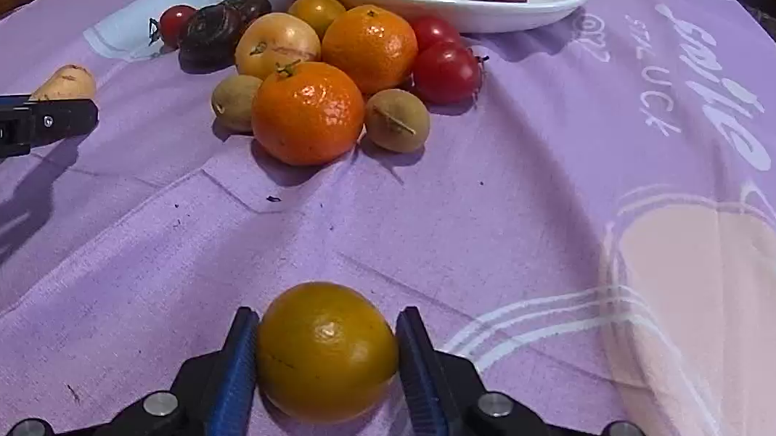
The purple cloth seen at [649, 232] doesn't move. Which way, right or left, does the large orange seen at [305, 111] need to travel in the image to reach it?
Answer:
right
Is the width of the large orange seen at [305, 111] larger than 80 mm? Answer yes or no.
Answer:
no
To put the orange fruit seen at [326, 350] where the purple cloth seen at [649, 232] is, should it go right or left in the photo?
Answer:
right
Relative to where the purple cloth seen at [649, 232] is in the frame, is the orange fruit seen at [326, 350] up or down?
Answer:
down
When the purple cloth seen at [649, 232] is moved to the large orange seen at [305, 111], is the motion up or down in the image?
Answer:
up
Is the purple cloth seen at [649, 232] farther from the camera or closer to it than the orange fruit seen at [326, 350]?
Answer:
farther
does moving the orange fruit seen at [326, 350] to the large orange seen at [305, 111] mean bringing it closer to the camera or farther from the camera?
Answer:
farther
